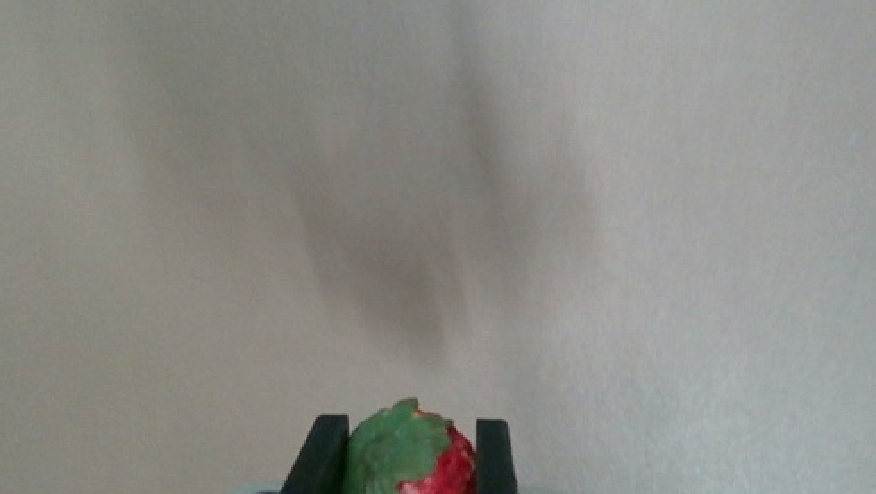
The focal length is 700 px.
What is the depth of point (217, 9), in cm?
21.5
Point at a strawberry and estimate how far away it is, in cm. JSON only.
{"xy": [410, 466], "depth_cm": 13.5}
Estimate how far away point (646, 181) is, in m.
0.20
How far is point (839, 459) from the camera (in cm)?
20.6
